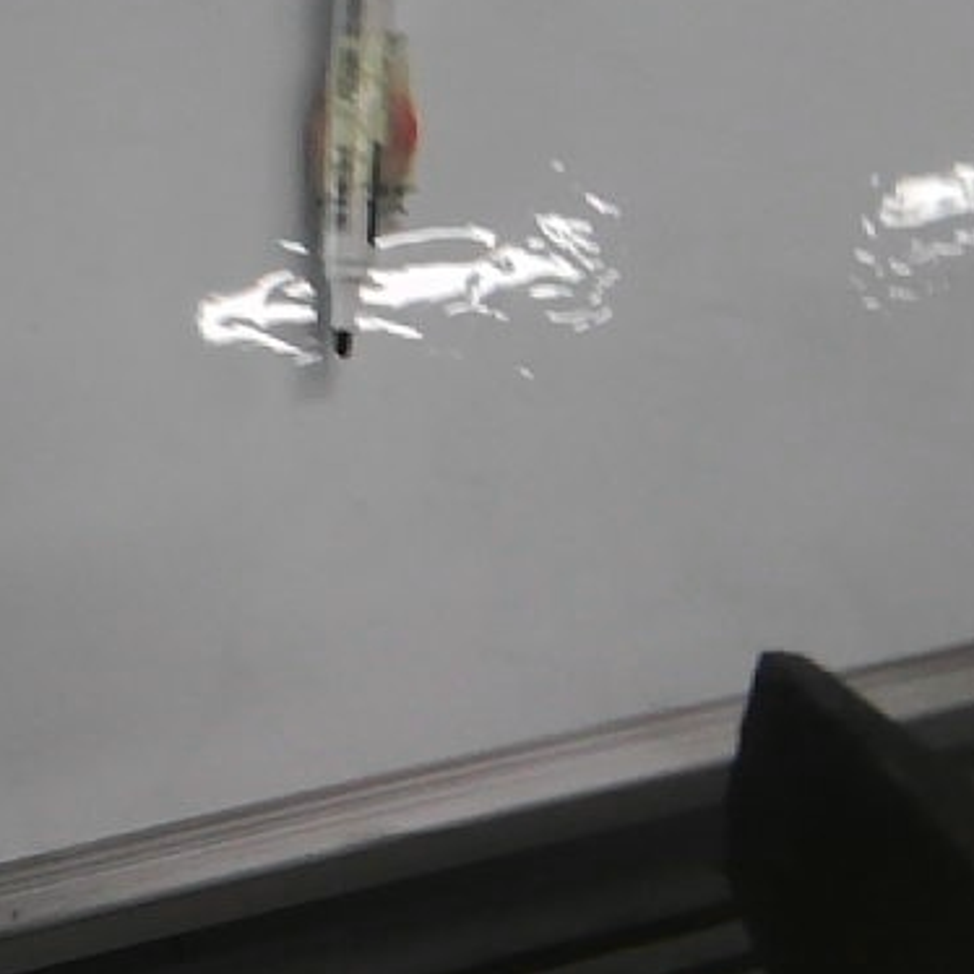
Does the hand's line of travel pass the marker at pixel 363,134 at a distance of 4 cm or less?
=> yep
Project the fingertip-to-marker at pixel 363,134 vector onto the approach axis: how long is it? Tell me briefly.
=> Roughly 23.8 cm ahead of the tips.
